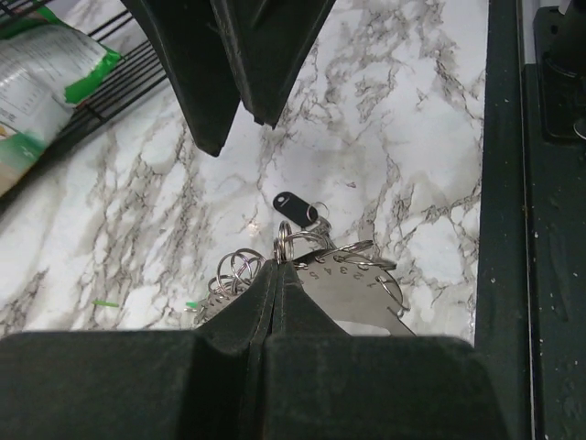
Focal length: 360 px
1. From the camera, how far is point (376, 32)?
44.5 centimeters
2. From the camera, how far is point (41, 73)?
36.2 centimeters
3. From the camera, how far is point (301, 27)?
15.0 centimeters
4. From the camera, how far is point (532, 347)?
23.6 centimeters
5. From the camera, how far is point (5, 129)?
36.1 centimeters
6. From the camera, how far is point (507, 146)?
32.3 centimeters
